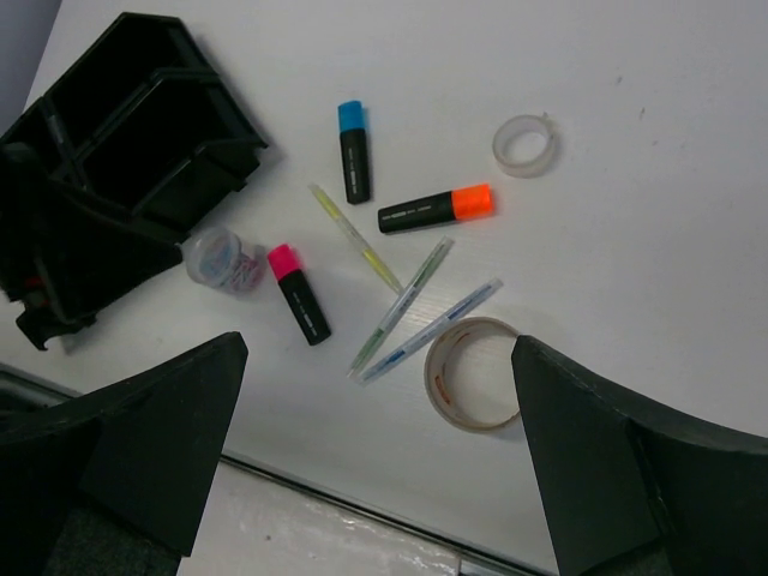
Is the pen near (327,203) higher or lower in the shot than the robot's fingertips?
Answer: Higher
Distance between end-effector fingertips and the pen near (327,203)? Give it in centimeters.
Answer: 34.2
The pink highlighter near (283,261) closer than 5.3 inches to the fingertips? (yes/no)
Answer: No
